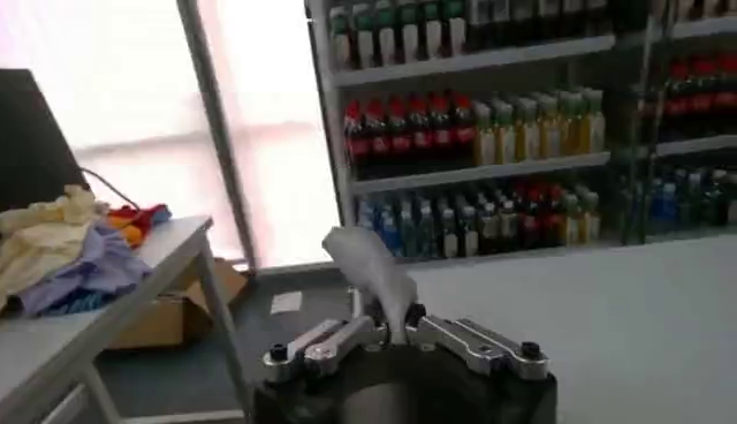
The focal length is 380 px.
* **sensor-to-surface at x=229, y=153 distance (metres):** 1.92
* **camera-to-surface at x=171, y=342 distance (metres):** 1.70
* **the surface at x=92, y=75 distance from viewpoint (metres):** 1.82
